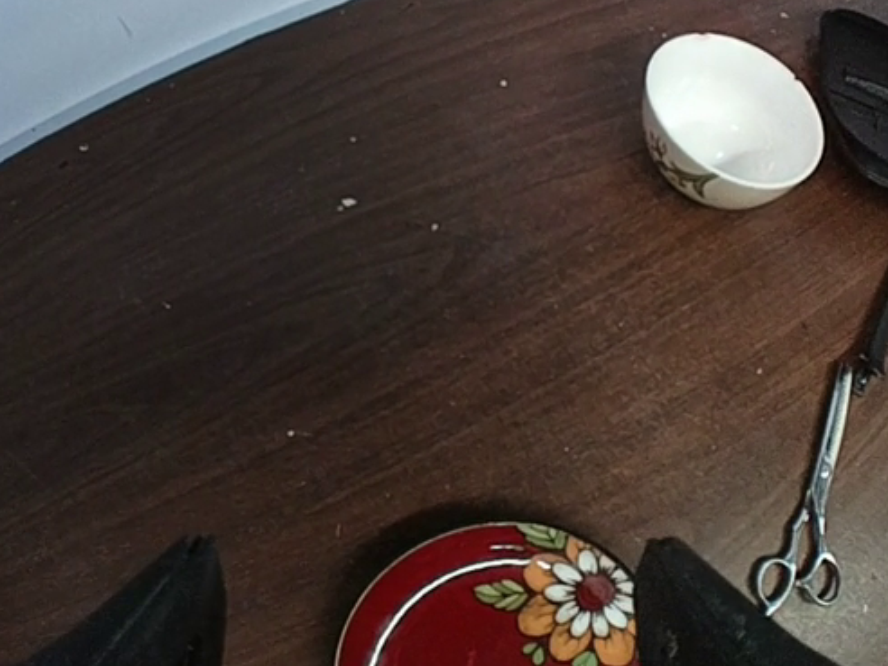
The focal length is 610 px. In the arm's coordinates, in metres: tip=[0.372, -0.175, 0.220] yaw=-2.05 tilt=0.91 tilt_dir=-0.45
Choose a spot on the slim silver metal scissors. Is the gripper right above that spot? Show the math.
Slim silver metal scissors: pixel (814, 573)
Spot straight below the gripper: (440, 564)
Offset right in the picture ≈ 0.210 m
Offset up in the picture ≈ -0.026 m
Picture right, in the arm's axes = (cos(yaw), sin(yaw)) = (cos(-2.05), sin(-2.05)) = (-0.461, -0.887)
Picture up, in the arm's axes = (-sin(yaw), cos(yaw)) = (0.887, -0.461)
Move = offset right · picture right + offset up · picture up = 0.210 · (-0.461, -0.887) + (-0.026) · (0.887, -0.461) = (-0.120, -0.174) m
Target = tip + move = (0.372, -0.175) + (-0.120, -0.174) = (0.252, -0.349) m
Distance to move = √((-0.120)² + (-0.174)²) = 0.211 m
Lined up (within 0.02 m)? 0.211 ≥ 0.02, so no
